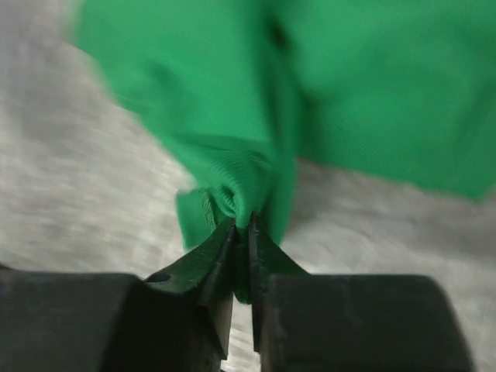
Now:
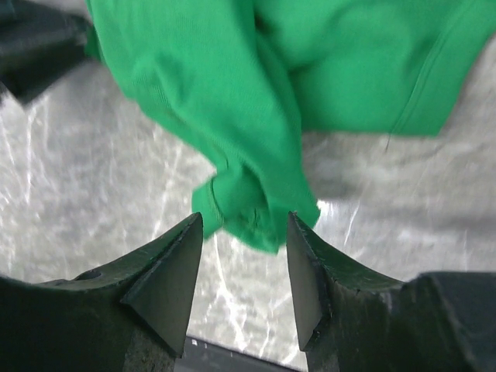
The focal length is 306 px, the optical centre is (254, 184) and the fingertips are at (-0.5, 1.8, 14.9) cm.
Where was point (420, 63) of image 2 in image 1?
[482, 112]
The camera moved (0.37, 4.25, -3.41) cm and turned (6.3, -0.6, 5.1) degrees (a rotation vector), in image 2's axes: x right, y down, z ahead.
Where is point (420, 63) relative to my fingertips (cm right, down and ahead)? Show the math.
In image 1: (482, 112)
Lens distortion: small
Corrected for the turn = (482, 112) rotated by (-6.3, 0.6, -5.1) degrees = (476, 127)
Disparity in y = 127 - 63 = 64 px
Pixels from centre = 127 - 184 = -57 px
Depth = (focal length * move down - pixels from centre * move ahead) / disparity = (306 * 4.25 - (-57) * (-3.41)) / 64 = (1300.5 - 194.37) / 64 = 1106.13 / 64 = 17.3 cm
Right of the camera = (x - centre x) * depth / focal length = (420 - 254) * 17.3 / 306 = 9.4 cm
Down from the camera = (y - centre y) * depth / focal length = (63 - 184) * 17.3 / 306 = -6.8 cm
Offset = (right, down, depth) - fingertips = (9.4, -6.8, 17.3) - (-0.5, 1.8, 14.9) = (9.9, -8.6, 2.4) cm
Between the fingers? no
